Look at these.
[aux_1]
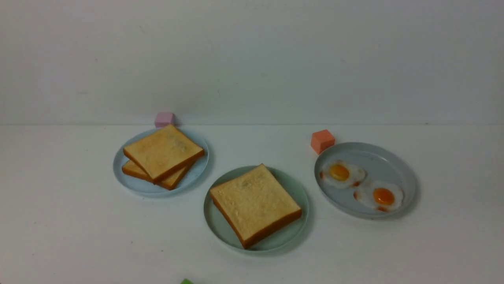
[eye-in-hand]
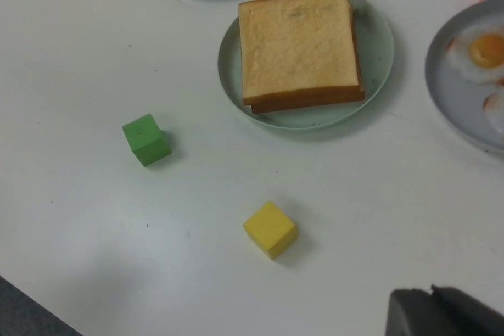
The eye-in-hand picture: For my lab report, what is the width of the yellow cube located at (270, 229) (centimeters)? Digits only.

4.5

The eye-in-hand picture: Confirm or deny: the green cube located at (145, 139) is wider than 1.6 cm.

Yes.

